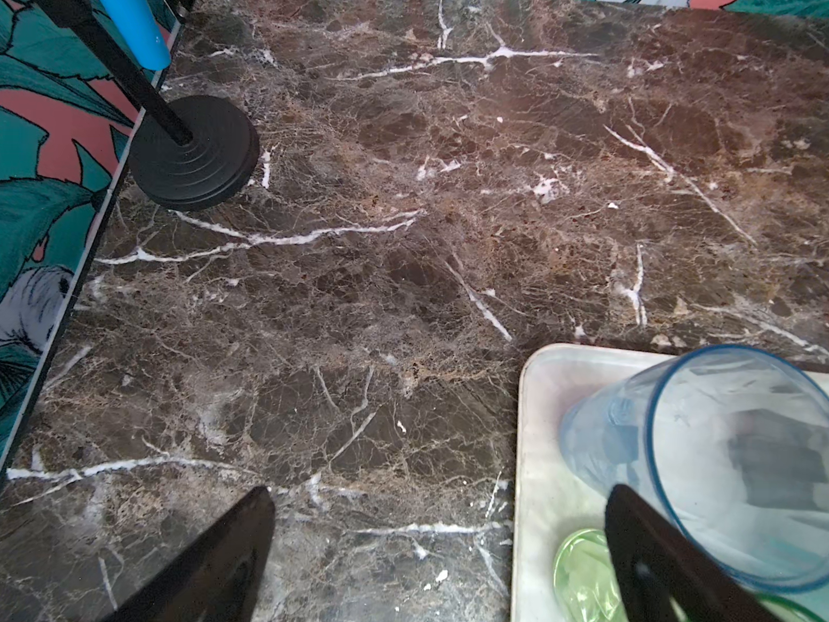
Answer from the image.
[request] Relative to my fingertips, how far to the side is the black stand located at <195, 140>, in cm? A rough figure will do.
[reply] left 22
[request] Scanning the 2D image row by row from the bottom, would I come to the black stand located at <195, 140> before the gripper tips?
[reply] no
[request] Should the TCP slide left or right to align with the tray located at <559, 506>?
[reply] right
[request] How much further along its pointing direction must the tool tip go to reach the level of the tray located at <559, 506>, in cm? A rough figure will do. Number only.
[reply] 10
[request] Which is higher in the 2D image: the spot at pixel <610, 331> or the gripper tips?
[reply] the spot at pixel <610, 331>
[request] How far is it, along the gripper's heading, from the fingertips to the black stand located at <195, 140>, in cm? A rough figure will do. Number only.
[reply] 29
